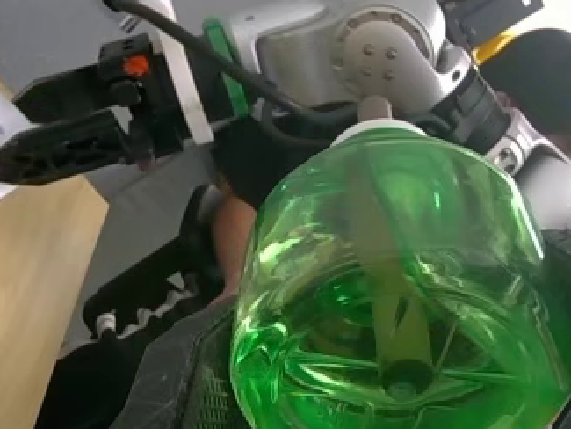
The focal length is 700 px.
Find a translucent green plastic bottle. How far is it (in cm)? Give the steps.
Pixel: (403, 340)
Endpoints: (233, 363), (542, 258)
Span in the image = √((542 − 233)² + (363 − 258)²) = 326 px
True span ≈ 4.1 cm
Distance from the camera = focal length × true span ÷ span in the image = 700 × 4.1 ÷ 326 = 8.8 cm
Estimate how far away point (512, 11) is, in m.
0.41
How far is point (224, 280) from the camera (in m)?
0.75
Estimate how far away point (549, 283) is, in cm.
8.7
